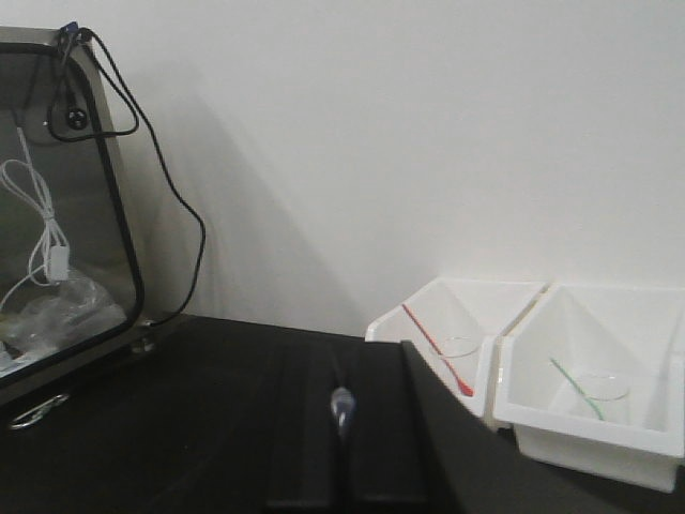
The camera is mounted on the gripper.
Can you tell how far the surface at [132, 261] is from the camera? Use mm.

About 929 millimeters

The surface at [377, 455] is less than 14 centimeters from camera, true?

Yep

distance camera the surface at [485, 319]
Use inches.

About 27.9 inches

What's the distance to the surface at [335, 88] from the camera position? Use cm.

About 77.8 centimeters

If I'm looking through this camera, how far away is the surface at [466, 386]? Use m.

About 0.601 meters

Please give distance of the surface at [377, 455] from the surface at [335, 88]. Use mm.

About 744 millimeters

